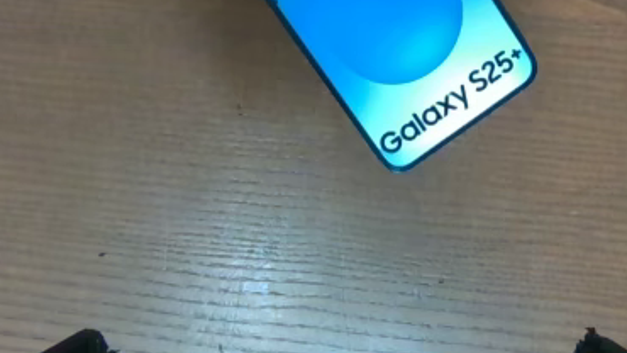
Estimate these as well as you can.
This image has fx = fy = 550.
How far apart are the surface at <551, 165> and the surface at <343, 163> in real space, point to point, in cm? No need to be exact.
9 centimetres

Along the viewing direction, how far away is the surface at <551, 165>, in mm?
230 millimetres

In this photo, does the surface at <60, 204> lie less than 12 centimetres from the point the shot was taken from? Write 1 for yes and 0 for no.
0

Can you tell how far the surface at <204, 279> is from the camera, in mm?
238 millimetres

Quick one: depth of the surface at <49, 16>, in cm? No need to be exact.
22 centimetres

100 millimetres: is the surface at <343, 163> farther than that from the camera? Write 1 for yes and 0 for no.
1

